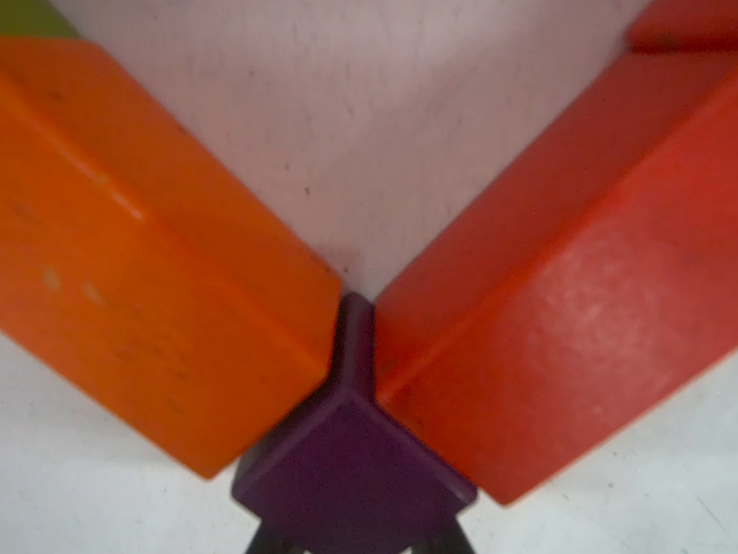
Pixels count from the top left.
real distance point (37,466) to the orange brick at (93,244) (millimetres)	90
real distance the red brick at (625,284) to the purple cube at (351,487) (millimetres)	47
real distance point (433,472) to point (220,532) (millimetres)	81
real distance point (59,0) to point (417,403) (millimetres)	84
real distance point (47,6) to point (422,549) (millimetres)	106
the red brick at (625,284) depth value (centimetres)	5.6
